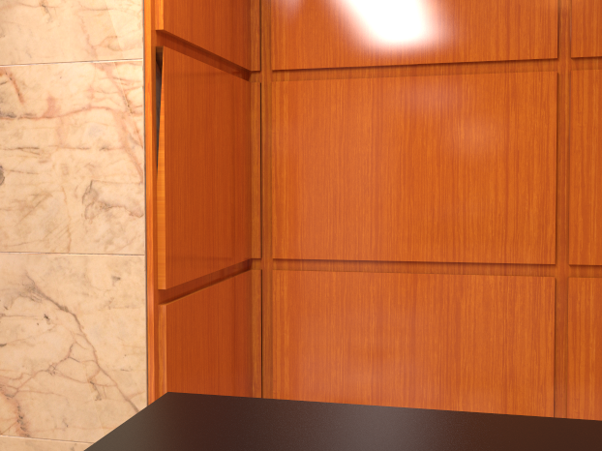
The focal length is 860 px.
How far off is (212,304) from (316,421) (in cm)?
214

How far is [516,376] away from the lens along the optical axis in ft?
11.5

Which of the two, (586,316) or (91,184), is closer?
(91,184)

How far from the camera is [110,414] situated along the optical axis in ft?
8.68

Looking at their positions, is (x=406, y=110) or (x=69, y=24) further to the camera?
(x=406, y=110)

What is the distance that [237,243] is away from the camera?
3455 mm

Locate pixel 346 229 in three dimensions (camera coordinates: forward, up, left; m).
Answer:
(3.60, -0.02, -0.19)

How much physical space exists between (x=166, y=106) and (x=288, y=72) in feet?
3.61

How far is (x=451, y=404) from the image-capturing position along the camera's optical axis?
3556 mm

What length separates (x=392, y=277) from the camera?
3.57 meters

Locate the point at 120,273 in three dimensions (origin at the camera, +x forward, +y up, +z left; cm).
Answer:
(261, -15, 56)

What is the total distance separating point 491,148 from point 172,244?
4.72 ft

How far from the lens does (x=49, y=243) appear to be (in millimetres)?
2655

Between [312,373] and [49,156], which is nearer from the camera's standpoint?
[49,156]

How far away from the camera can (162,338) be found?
2.65 meters

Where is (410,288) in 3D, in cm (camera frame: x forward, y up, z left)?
(356, -26, -45)

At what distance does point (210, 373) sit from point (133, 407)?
0.51m

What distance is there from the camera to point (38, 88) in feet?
8.64

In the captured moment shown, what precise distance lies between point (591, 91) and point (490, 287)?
851 mm

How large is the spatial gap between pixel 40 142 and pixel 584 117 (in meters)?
2.06

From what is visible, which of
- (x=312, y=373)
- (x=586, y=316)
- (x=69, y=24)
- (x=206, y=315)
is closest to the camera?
(x=69, y=24)

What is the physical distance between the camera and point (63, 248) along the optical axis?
265 cm

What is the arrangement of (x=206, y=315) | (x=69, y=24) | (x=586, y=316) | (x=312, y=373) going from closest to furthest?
(x=69, y=24) < (x=206, y=315) < (x=586, y=316) < (x=312, y=373)
